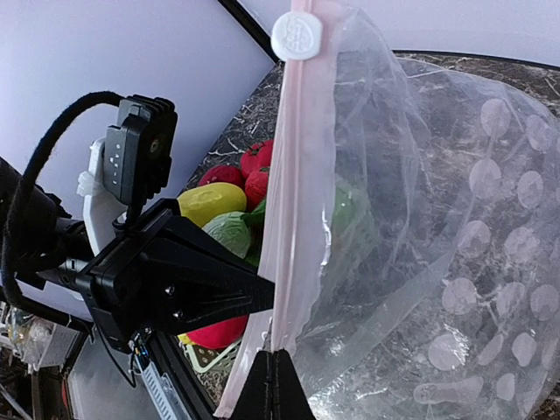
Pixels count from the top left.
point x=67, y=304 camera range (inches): 27.8
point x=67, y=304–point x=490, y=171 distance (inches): 39.8
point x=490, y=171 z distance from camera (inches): 11.9
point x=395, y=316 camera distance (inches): 12.0
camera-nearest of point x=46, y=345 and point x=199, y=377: point x=199, y=377
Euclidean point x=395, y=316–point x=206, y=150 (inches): 26.5
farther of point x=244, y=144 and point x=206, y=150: point x=206, y=150
